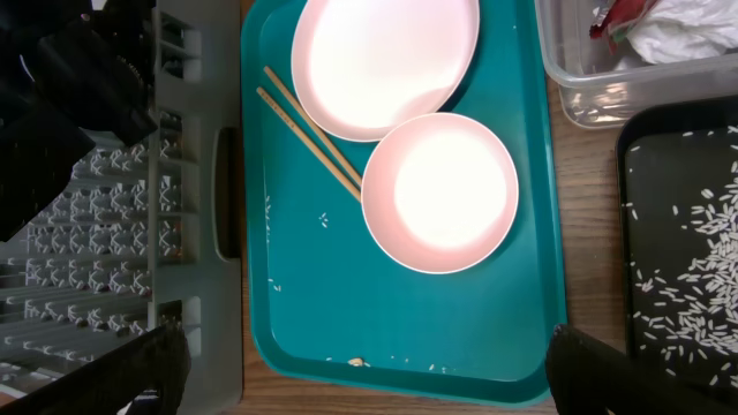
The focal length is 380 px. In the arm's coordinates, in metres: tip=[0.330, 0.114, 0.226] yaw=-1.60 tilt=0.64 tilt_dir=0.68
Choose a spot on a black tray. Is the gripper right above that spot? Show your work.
Black tray: at (677, 165)
Spot straight below the gripper: (493, 260)
Gap right in the picture ≈ 0.120 m
Gap up in the picture ≈ 0.069 m
Picture right, in the arm's axes = (cos(yaw), sin(yaw)) = (cos(-1.60), sin(-1.60)) = (-0.029, -1.000)
Picture up, in the arm's axes = (-sin(yaw), cos(yaw)) = (1.000, -0.029)
Move = gap right × picture right + gap up × picture up = 0.120 × (-0.029, -1.000) + 0.069 × (1.000, -0.029) = (0.066, -0.122) m
Target = tip + move = (0.330, 0.114) + (0.066, -0.122) = (0.396, -0.008) m
Length of the move = √(0.066² + (-0.122)²) = 0.139 m
Lined up (within 0.02 m)? 0.139 ≥ 0.02, so no
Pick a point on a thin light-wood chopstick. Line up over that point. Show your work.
Thin light-wood chopstick: at (316, 128)
Spot straight below the gripper: (493, 260)
Gap right in the picture ≈ -0.172 m
Gap up in the picture ≈ 0.126 m
Picture right, in the arm's axes = (cos(yaw), sin(yaw)) = (cos(-1.60), sin(-1.60)) = (-0.029, -1.000)
Picture up, in the arm's axes = (-sin(yaw), cos(yaw)) = (1.000, -0.029)
Move = gap right × picture right + gap up × picture up = -0.172 × (-0.029, -1.000) + 0.126 × (1.000, -0.029) = (0.131, 0.168) m
Target = tip + move = (0.330, 0.114) + (0.131, 0.168) = (0.461, 0.282) m
Length of the move = √(0.131² + 0.168²) = 0.213 m
Lined up before moving (within 0.02 m)? 0.213 ≥ 0.02, so no
